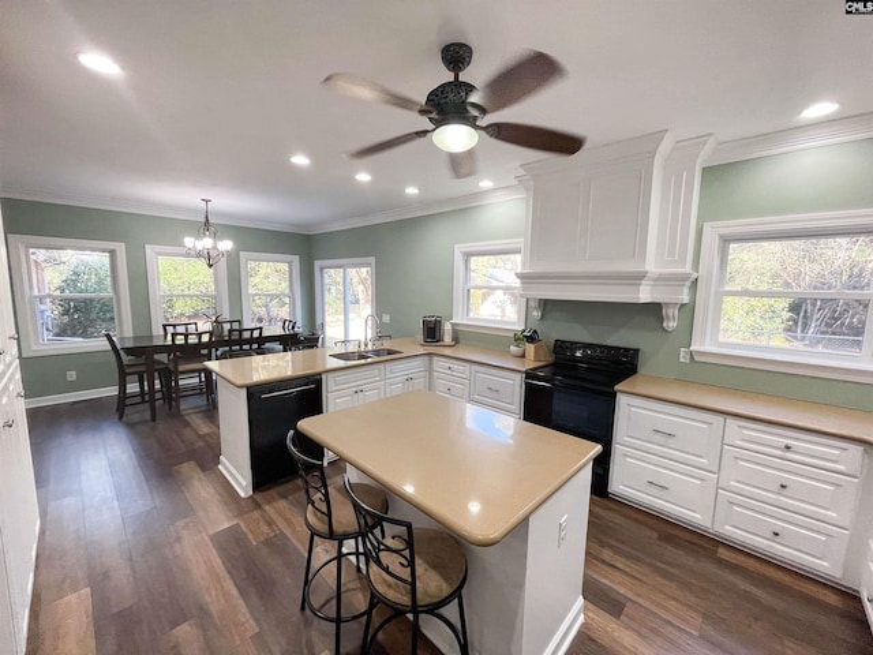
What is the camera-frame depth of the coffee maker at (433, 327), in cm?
426.6
